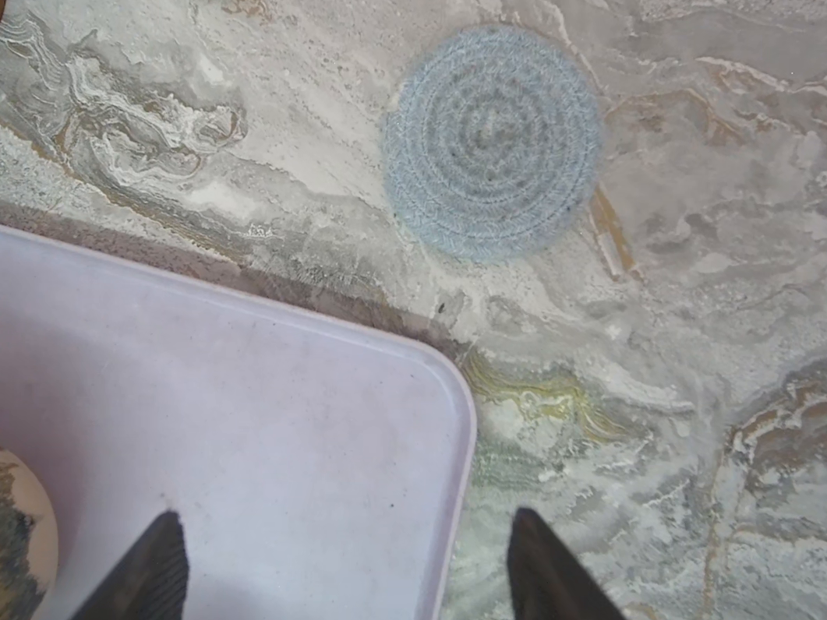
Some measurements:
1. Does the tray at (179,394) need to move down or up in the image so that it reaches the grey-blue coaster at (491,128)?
up
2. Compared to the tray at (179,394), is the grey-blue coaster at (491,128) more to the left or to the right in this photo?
right
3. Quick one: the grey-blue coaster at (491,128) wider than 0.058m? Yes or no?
yes
